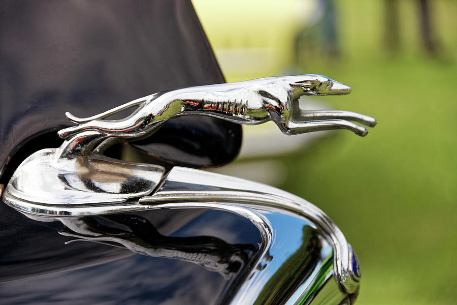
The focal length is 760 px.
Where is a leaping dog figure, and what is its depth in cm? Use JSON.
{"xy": [229, 107], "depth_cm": 48.7}
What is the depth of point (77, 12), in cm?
53.4
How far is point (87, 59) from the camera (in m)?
0.53
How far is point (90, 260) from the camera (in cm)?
51.1
